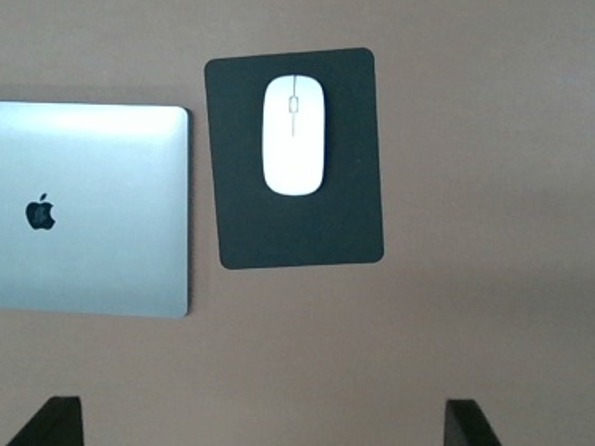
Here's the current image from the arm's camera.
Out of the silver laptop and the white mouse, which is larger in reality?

the silver laptop

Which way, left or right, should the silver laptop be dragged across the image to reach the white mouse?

right

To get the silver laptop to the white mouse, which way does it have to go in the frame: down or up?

up

